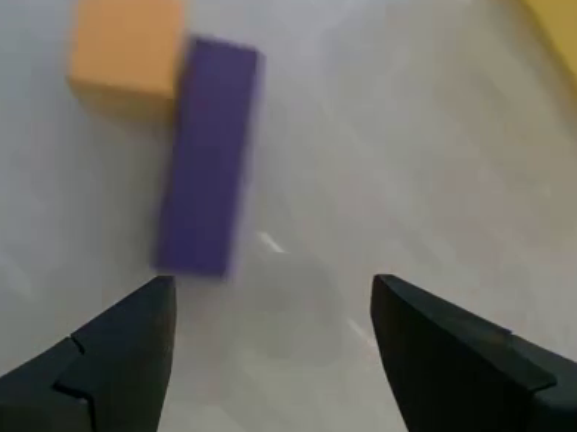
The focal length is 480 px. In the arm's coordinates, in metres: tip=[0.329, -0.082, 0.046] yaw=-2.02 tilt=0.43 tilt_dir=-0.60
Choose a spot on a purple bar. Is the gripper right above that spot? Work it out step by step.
Purple bar: pixel (208, 152)
Where the gripper would land: (260, 281)
Gap right in the picture: about -0.018 m
Gap up in the picture: about 0.040 m
Picture right, in the arm's axes = (cos(yaw), sin(yaw)) = (cos(-2.02), sin(-2.02)) = (-0.434, -0.901)
Picture up, in the arm's axes = (-sin(yaw), cos(yaw)) = (0.901, -0.434)
Move = gap right * picture right + gap up * picture up = -0.018 * (-0.434, -0.901) + 0.040 * (0.901, -0.434) = (0.044, -0.001) m
Target = tip + move = (0.329, -0.082) + (0.044, -0.001) = (0.373, -0.083) m
Length of the move = sqrt(0.044^2 + (-0.001)^2) = 0.044 m
Lined up (within 0.02 m)? 0.044 >= 0.02, so no
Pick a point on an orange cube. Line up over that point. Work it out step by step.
Orange cube: pixel (126, 39)
Where the gripper would land: (260, 281)
Gap right in the picture: about -0.041 m
Gap up in the picture: about 0.070 m
Picture right, in the arm's axes = (cos(yaw), sin(yaw)) = (cos(-2.02), sin(-2.02)) = (-0.434, -0.901)
Picture up, in the arm's axes = (-sin(yaw), cos(yaw)) = (0.901, -0.434)
Move = gap right * picture right + gap up * picture up = -0.041 * (-0.434, -0.901) + 0.070 * (0.901, -0.434) = (0.081, 0.007) m
Target = tip + move = (0.329, -0.082) + (0.081, 0.007) = (0.410, -0.075) m
Length of the move = sqrt(0.081^2 + 0.007^2) = 0.081 m
Lined up before the move (within 0.02 m)? 0.081 >= 0.02, so no
